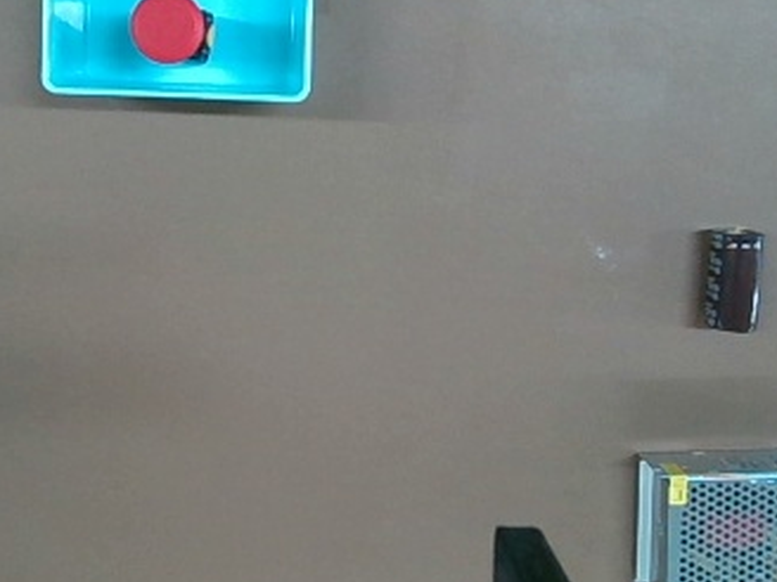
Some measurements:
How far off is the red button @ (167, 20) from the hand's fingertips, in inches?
The gap from the gripper tips to the red button @ (167, 20) is around 14.4 inches.
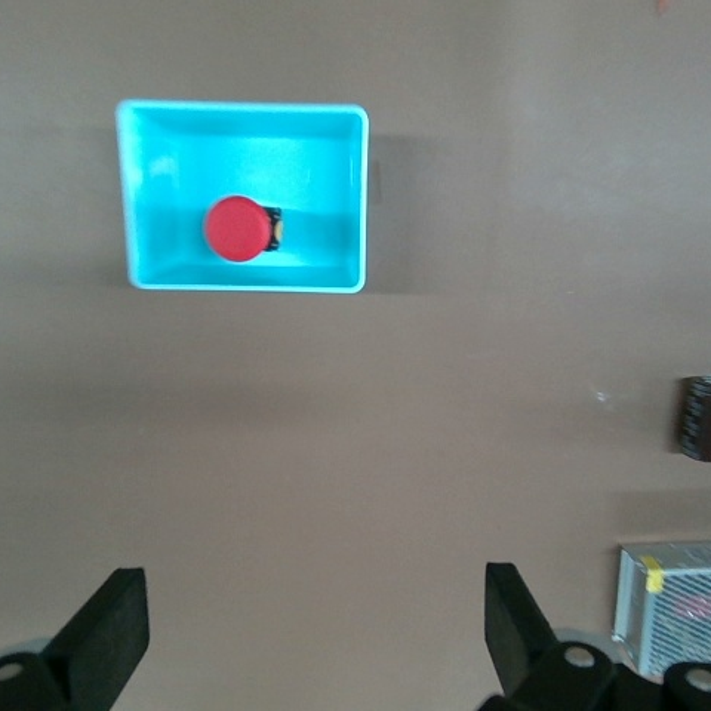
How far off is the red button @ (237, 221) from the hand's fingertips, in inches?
The gap from the gripper tips to the red button @ (237, 221) is around 9.6 inches.
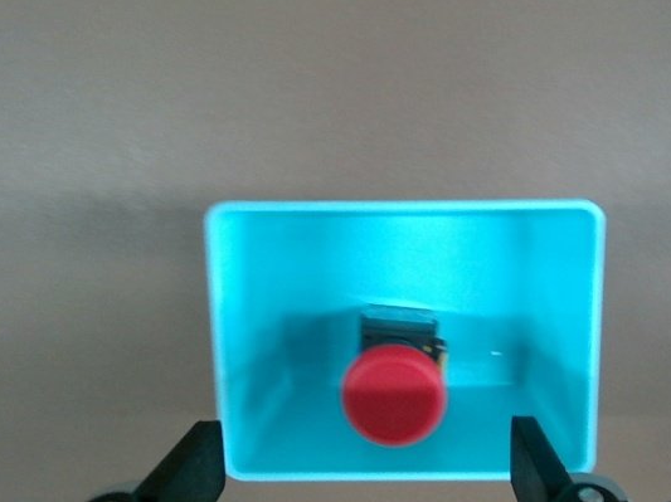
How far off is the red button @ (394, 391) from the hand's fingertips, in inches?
The gap from the gripper tips to the red button @ (394, 391) is around 1.0 inches.
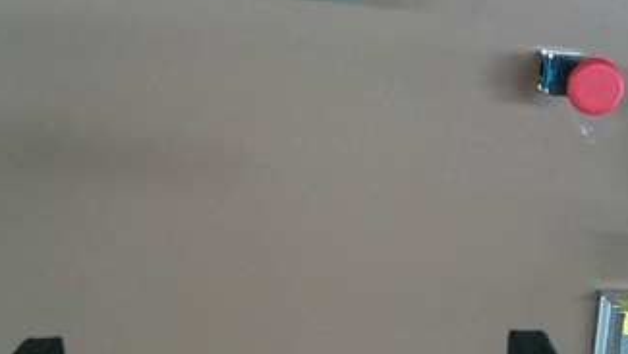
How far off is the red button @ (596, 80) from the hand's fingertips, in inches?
The gap from the gripper tips to the red button @ (596, 80) is around 15.5 inches.
